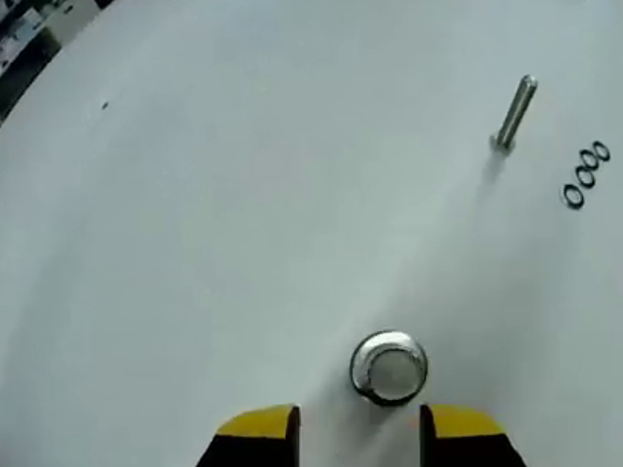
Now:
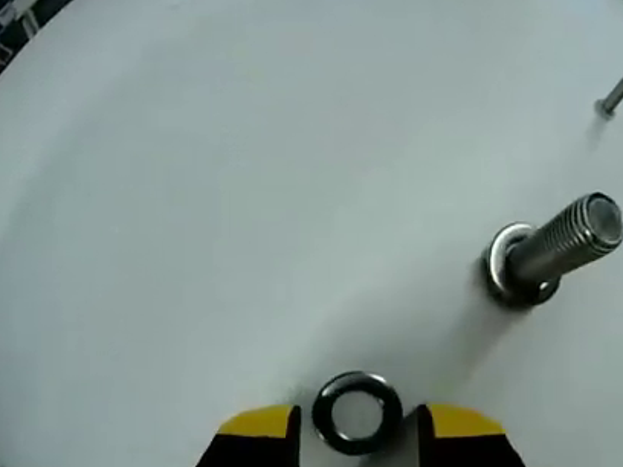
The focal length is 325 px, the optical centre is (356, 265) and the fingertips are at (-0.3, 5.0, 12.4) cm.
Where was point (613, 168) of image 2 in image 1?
[516, 211]
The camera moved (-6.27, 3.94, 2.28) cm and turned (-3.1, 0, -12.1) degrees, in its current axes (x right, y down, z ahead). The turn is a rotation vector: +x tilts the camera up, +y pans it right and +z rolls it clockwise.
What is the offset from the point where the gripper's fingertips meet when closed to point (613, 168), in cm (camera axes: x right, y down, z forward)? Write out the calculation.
In image 1: (516, 211)
Lens distortion: too large to triangulate
Depth by eye ≈ 15.8 cm
Right of the camera ≈ 17.1 cm
Down from the camera ≈ -6.4 cm
Offset = (right, down, depth) - fingertips = (17.1, -6.4, 15.8) - (-0.3, 5.0, 12.4) = (17.4, -11.4, 3.4) cm
Would the fingertips close on that exact spot? no
